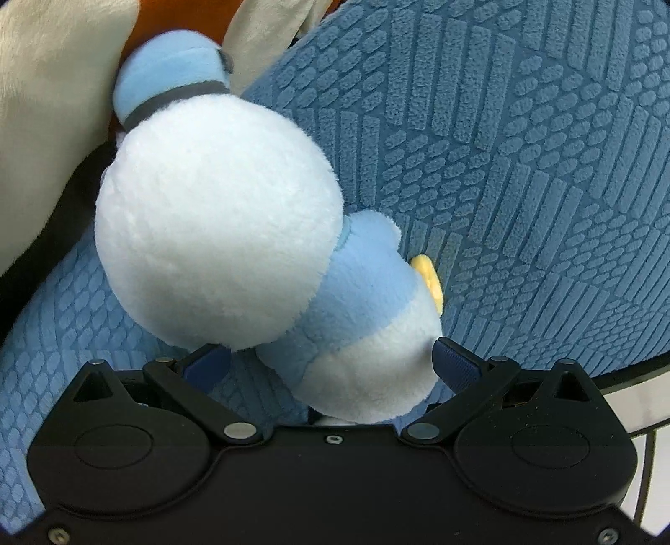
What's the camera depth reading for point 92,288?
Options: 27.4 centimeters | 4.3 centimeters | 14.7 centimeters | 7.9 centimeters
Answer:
14.7 centimeters
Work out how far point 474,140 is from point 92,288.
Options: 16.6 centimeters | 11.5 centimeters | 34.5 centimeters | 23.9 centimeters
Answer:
23.9 centimeters
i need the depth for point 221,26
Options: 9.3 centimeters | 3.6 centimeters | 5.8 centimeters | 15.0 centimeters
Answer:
15.0 centimeters
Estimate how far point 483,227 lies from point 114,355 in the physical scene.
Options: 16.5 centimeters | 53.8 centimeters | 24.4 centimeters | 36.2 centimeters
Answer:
24.4 centimeters
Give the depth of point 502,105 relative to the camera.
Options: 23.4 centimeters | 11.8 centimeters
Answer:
11.8 centimeters
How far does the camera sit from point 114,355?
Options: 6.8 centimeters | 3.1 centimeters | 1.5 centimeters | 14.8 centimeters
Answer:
14.8 centimeters
